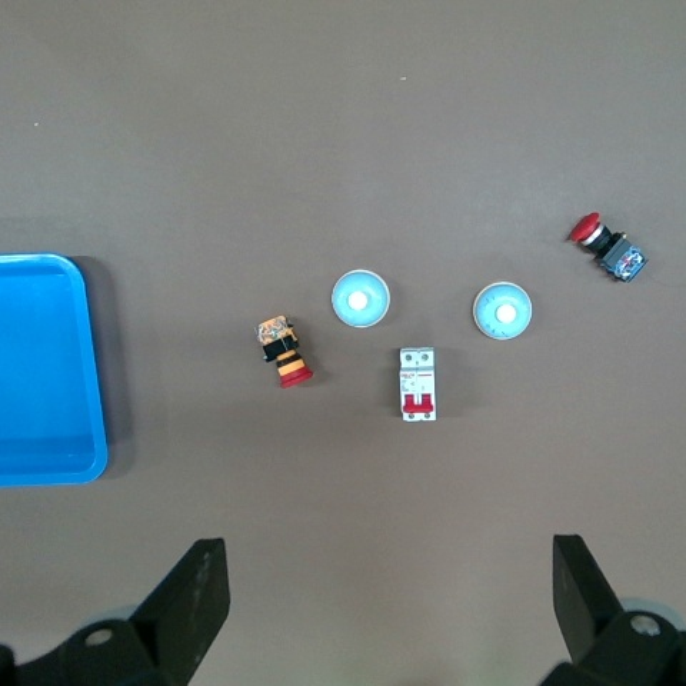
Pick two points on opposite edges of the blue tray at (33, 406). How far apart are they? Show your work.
True span ≈ 26.1 cm
Edges: (36, 255), (36, 483)
Span in the image = 483 − 255 = 228 px
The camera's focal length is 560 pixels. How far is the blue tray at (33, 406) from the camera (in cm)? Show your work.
Distance from the camera = focal length × true span / span in the image = 560 × 26.1 / 228 = 64.1 cm
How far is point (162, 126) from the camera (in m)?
0.60
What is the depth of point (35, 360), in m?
0.64
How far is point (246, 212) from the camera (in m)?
0.61
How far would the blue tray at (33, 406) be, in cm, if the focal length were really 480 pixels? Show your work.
Distance from the camera = focal length × true span / span in the image = 480 × 26.1 / 228 = 54.9 cm
